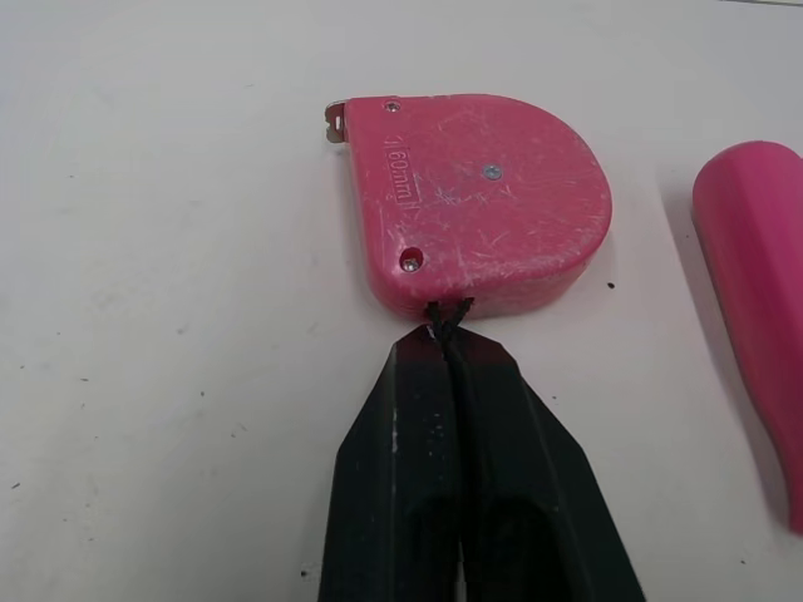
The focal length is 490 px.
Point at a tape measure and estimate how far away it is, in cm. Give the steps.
Position in the image: (484, 220)
Edges: (360, 210), (610, 196)
Size in pixels = √((610 − 360)² + (210 − 196)²) = 250 px
Real size ≈ 5.4 cm
Distance = focal length × real size / size in pixels = 490 × 5.4 / 250 = 10.6 cm
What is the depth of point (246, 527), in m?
0.09
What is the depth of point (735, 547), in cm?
8.8
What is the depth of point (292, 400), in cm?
9.7
